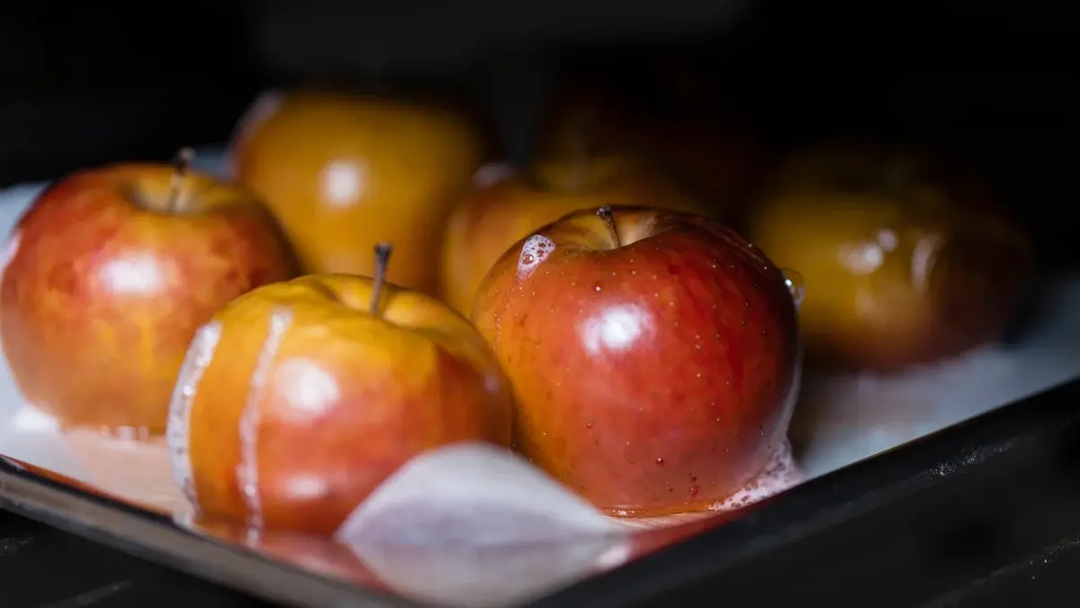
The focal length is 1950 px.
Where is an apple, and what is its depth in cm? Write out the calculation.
Pixel: (328, 398)
Edge pixels: (172, 450), (486, 346)
Size in the image = √((486 - 172)² + (450 - 346)²) = 331 px
Physical size ≈ 7.0 cm
Depth = focal length · physical size / size in the image = 1950 · 7.0 / 331 = 41.2 cm
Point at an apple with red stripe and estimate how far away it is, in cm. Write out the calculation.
Pixel: (644, 357)
Edge pixels: (512, 247), (768, 461)
Size in the image = √((768 - 512)² + (461 - 247)²) = 334 px
Physical size ≈ 7.5 cm
Depth = focal length · physical size / size in the image = 1950 · 7.5 / 334 = 43.8 cm
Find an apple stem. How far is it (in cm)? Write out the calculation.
Pixel: (380, 274)
Edge pixels: (373, 315), (384, 242)
Size in the image = √((384 - 373)² + (315 - 242)²) = 74 px
Physical size ≈ 1.6 cm
Depth = focal length · physical size / size in the image = 1950 · 1.6 / 74 = 42.2 cm
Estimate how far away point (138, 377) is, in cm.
48.3
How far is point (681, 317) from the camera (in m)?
0.433
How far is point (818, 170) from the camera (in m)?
0.580
